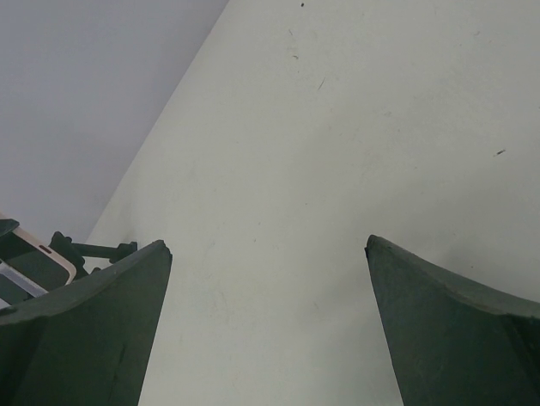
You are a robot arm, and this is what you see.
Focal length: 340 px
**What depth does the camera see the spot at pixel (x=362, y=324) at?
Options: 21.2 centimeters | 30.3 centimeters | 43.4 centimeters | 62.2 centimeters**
21.2 centimeters

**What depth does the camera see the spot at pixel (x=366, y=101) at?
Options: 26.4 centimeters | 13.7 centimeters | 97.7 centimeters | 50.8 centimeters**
26.4 centimeters

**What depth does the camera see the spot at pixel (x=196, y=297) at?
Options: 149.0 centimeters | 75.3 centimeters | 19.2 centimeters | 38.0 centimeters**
38.0 centimeters

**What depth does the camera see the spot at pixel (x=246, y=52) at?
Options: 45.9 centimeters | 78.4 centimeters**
45.9 centimeters

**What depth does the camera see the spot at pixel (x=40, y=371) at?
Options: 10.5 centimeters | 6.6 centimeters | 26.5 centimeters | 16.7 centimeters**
6.6 centimeters

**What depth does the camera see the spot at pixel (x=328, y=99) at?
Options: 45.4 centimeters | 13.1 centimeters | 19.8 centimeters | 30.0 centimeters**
30.0 centimeters

